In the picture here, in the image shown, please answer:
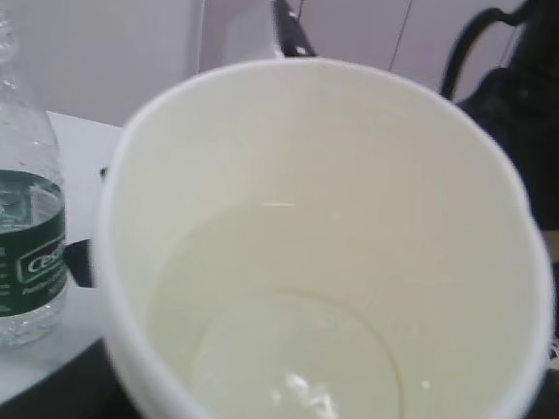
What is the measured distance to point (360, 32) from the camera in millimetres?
1666

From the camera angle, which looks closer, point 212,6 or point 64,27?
point 64,27

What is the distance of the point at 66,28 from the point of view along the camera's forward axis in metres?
0.891

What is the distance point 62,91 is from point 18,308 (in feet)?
2.601

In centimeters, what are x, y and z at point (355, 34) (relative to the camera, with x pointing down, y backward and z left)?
(-61.7, -167.2, -26.7)

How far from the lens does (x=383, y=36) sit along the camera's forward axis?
1669 millimetres

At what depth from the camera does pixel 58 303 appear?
0.873 feet

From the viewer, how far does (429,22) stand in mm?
1640

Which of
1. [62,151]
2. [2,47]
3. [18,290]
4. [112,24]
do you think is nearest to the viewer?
[2,47]

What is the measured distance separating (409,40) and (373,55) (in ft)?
0.432

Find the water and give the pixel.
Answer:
[294, 365]

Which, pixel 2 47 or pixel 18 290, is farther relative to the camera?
pixel 18 290

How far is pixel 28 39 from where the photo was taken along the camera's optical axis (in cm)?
80.3

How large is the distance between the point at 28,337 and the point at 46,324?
0.010m

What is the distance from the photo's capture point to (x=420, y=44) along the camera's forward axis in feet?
5.533

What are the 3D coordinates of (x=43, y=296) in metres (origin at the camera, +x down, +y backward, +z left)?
(0.045, -0.248, 0.121)

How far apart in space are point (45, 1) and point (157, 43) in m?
0.488

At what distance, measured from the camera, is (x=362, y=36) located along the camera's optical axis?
1674 mm
